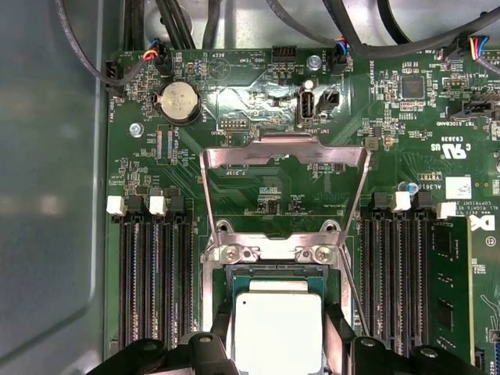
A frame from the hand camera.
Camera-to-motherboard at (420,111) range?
0.161 metres

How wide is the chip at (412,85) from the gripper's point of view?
0.011 metres

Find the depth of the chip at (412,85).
0.161 metres

